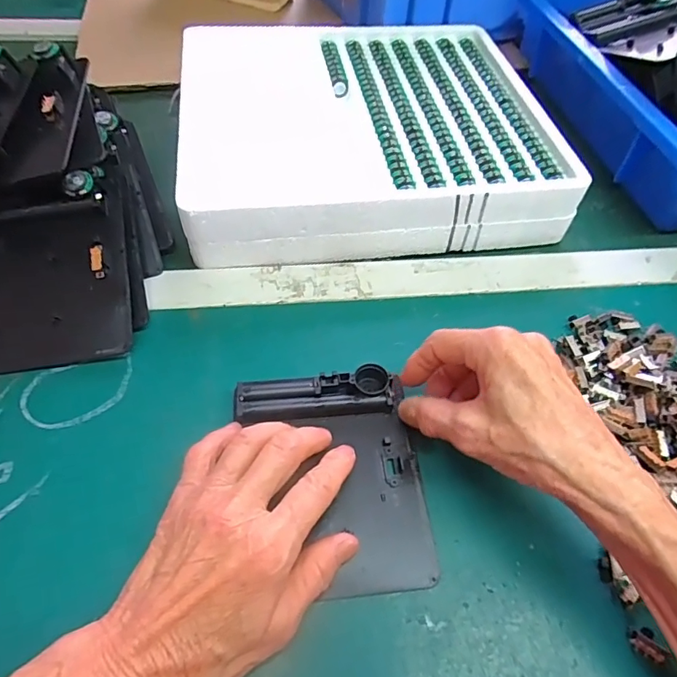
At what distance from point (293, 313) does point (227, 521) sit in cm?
17.3

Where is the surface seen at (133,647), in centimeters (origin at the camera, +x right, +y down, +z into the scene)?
(-8.6, 12.9, 20.4)

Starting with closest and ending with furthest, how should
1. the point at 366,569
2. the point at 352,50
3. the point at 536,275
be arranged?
the point at 366,569
the point at 536,275
the point at 352,50

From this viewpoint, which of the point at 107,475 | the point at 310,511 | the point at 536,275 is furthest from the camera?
the point at 536,275

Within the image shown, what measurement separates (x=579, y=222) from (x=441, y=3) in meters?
0.326

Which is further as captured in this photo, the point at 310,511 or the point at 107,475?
the point at 107,475

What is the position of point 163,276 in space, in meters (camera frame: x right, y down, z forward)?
(-0.134, -0.047, 0.374)

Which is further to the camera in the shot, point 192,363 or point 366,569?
point 192,363

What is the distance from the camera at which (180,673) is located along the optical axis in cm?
20.5

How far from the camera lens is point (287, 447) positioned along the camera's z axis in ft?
0.820

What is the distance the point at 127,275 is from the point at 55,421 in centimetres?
10.7

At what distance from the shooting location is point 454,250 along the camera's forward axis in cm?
41.4

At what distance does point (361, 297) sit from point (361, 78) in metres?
0.249

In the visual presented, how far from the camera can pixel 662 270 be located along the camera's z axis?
0.407m

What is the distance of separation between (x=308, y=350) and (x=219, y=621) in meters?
0.172

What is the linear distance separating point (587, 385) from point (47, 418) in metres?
0.348

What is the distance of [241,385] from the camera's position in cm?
31.0

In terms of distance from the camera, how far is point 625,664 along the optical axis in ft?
0.790

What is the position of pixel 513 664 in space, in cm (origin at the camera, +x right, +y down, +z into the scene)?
(8.6, 16.1, 23.9)

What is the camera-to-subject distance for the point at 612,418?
1.002 feet

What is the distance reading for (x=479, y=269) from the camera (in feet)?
1.298

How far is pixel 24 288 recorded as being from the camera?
33.7 cm

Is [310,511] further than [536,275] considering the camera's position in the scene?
No
